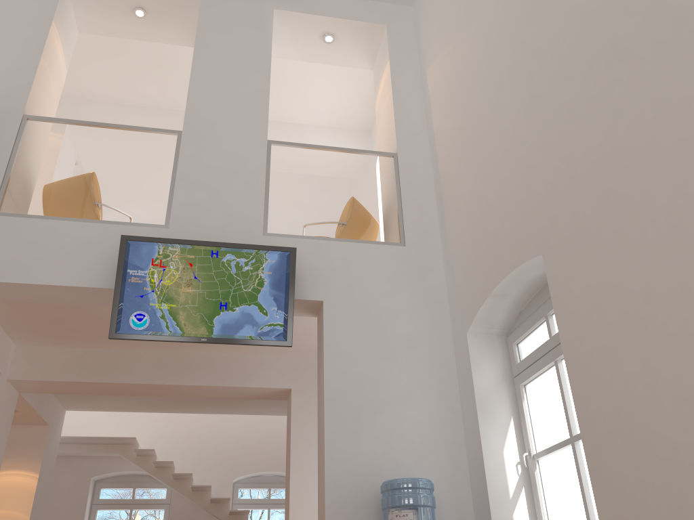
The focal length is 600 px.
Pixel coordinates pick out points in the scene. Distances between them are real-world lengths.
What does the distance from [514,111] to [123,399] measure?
6.99 metres

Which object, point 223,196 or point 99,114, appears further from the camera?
point 99,114

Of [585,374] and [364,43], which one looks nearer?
[585,374]

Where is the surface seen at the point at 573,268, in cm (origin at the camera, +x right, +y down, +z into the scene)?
(127, 5, 338)

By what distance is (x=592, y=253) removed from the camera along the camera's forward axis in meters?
3.21

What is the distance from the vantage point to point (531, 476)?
14.2 feet

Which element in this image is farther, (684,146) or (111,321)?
(111,321)

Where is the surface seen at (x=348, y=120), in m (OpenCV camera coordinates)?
(0.02, -2.08, 8.96)

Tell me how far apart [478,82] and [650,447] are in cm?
326

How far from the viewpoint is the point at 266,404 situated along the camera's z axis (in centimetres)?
916

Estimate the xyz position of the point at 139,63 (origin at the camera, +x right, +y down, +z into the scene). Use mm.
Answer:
(-2726, -2583, 7912)

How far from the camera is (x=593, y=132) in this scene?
10.7ft

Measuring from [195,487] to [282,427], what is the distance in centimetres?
213

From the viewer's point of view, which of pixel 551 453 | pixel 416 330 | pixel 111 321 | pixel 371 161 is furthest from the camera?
pixel 371 161

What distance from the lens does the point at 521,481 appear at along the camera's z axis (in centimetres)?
434

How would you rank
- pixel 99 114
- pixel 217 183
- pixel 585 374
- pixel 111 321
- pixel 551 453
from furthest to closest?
pixel 99 114 → pixel 217 183 → pixel 111 321 → pixel 551 453 → pixel 585 374

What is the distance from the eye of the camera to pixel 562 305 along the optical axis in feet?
11.3

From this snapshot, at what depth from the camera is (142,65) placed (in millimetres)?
7934

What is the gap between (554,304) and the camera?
355 cm

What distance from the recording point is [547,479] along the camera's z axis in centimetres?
439

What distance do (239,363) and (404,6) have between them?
474cm

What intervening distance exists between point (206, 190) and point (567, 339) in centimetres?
340

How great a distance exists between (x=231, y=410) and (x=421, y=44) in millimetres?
6067
